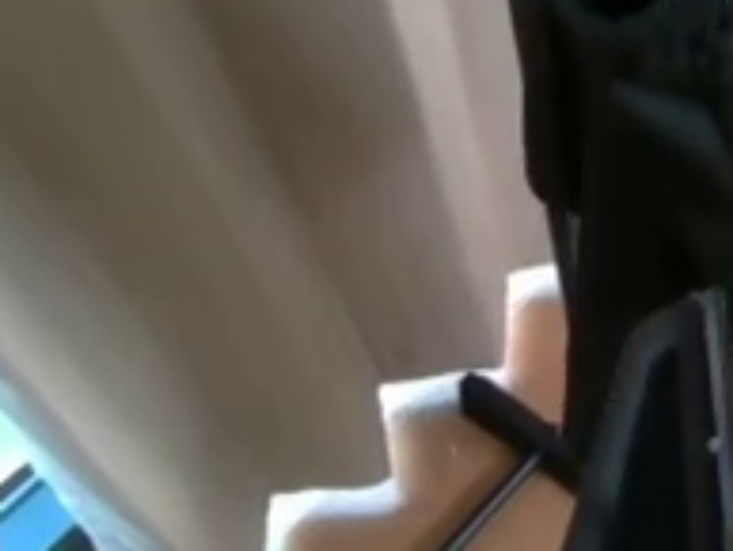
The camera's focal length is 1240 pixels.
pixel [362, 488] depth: 127.9 centimeters.
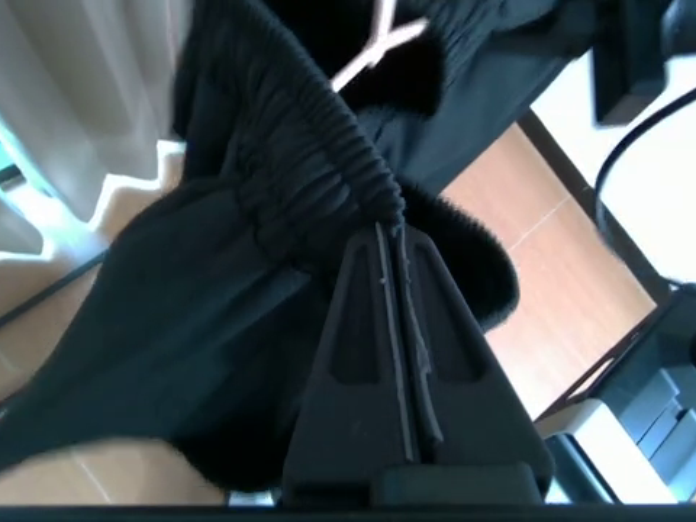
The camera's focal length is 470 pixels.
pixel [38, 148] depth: 85.8 centimeters.
